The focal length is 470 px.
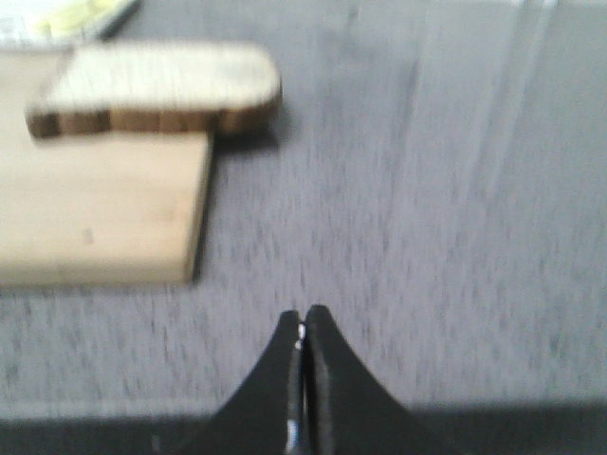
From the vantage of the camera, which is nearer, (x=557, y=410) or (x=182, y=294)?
(x=557, y=410)

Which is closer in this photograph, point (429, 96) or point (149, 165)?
point (149, 165)

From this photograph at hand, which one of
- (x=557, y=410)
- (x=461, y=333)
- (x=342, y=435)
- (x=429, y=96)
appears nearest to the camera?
(x=342, y=435)

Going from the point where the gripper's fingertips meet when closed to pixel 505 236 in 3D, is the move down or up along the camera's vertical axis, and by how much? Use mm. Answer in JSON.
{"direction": "up", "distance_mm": 22}

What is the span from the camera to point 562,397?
165mm

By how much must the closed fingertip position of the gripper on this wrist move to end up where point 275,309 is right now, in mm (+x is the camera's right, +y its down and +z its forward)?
(-13, 6, 74)

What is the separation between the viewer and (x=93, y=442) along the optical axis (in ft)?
0.512

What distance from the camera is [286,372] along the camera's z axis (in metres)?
0.083

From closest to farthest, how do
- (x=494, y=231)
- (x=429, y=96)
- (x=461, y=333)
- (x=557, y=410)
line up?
1. (x=557, y=410)
2. (x=461, y=333)
3. (x=494, y=231)
4. (x=429, y=96)

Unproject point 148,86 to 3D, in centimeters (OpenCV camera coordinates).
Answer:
(-9.2, -7.8, 28.4)

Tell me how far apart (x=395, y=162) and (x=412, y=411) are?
169 millimetres

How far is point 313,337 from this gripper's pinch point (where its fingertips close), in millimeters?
22

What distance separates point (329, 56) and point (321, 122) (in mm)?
154

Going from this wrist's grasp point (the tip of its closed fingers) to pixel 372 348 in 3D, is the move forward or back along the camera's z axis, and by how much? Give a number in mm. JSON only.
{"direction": "forward", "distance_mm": 60}

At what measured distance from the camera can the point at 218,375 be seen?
0.164 meters

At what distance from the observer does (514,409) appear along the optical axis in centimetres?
16.2

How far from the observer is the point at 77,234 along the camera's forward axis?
19.8 centimetres

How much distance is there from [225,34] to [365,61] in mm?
159

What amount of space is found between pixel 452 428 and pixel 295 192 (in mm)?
142

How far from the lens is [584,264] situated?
22.1 centimetres

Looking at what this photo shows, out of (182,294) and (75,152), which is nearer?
(182,294)

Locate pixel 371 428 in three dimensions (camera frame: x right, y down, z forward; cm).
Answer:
(1.0, 3.0, 6.6)

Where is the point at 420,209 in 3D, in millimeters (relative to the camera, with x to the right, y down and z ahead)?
(65, -4, 252)

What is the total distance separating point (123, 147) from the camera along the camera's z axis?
25.9 centimetres

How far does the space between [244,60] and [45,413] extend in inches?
9.88

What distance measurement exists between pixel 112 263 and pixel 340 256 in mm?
99

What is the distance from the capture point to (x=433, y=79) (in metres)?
0.421
